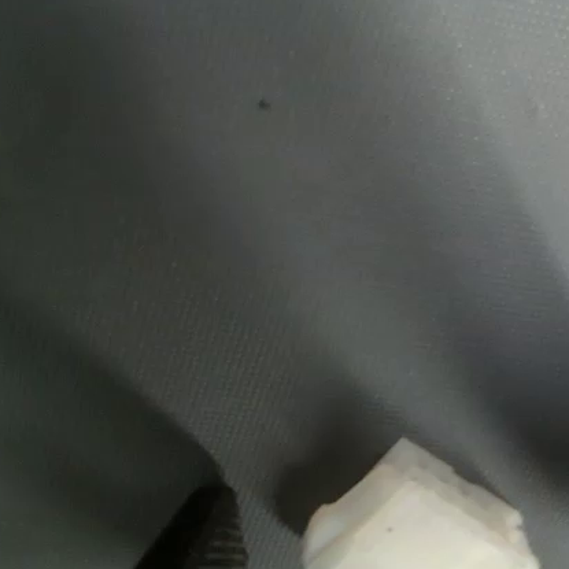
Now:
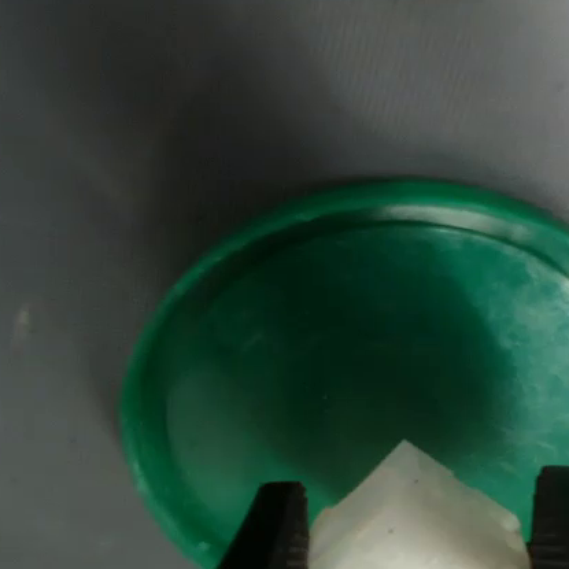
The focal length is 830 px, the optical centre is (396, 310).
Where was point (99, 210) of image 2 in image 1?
out of view
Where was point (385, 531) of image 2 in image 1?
moved
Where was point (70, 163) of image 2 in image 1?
out of view
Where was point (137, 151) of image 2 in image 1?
out of view
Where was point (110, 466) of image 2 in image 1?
out of view
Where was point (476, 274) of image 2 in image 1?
out of view
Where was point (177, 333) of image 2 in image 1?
out of view
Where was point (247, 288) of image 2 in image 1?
out of view
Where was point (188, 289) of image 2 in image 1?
out of view
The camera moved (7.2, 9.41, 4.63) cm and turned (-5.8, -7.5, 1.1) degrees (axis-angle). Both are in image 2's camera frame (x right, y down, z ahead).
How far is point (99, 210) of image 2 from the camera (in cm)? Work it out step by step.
Match in image 1: out of view, so can't triangulate
Estimated depth ≈ 11.8 cm
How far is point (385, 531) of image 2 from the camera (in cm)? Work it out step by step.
Match in image 1: it moved, so can't triangulate
Estimated depth ≈ 11.7 cm
